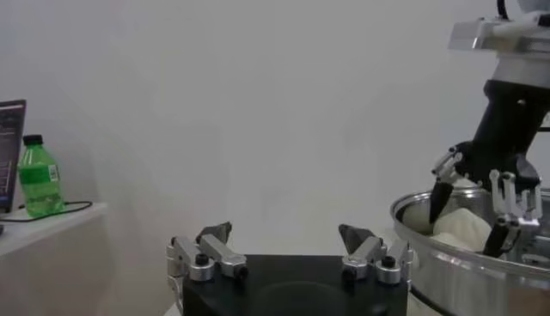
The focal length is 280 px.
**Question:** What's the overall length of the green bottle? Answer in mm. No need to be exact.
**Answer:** 166 mm

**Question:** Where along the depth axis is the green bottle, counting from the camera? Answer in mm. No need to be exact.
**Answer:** 571 mm

